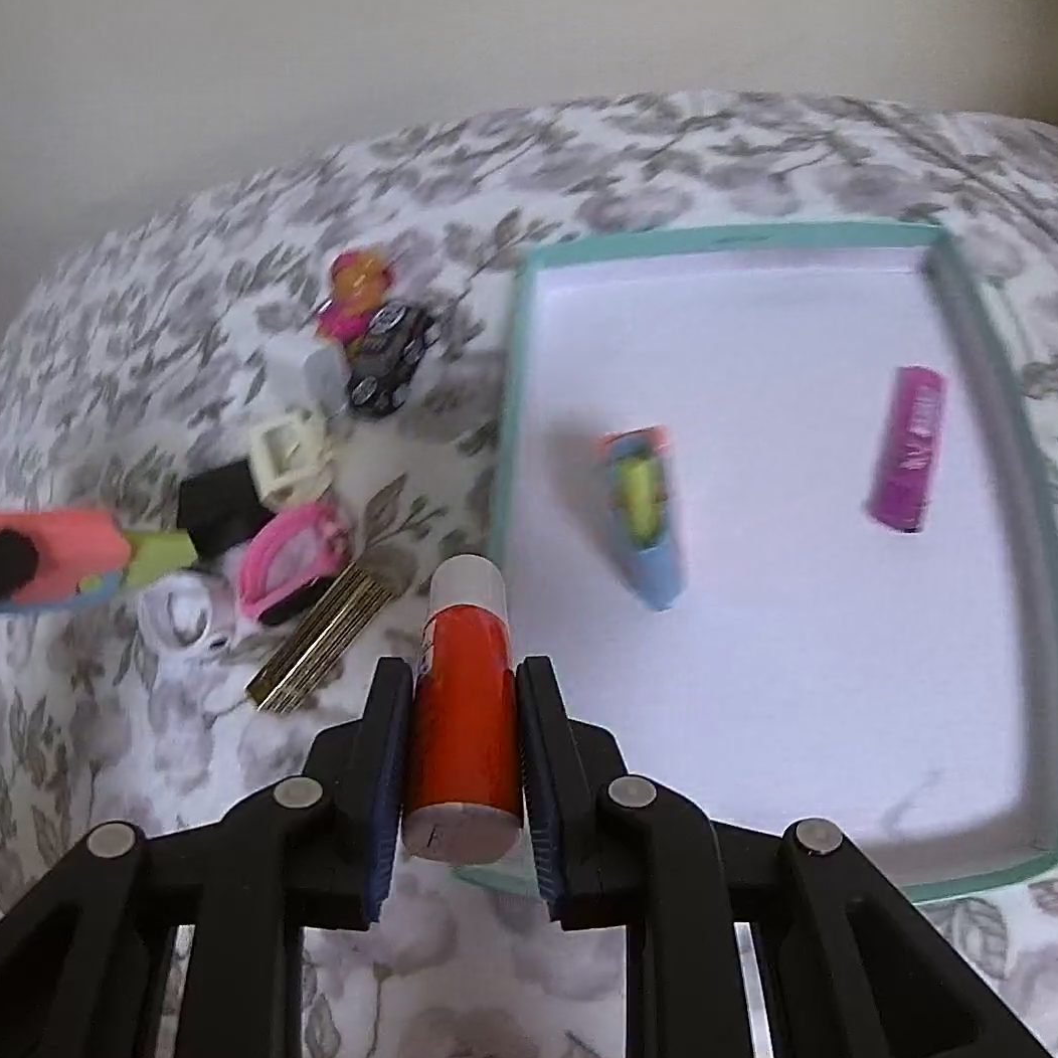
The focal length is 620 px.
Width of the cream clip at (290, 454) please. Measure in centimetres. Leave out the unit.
4.3
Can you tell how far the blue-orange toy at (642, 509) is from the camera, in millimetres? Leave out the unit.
181
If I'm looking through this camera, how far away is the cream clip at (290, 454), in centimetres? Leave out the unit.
31.2
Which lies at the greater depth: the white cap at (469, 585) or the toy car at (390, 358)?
toy car
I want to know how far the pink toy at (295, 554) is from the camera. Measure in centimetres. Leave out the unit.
31.0
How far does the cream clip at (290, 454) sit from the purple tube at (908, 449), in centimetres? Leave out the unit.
29.1
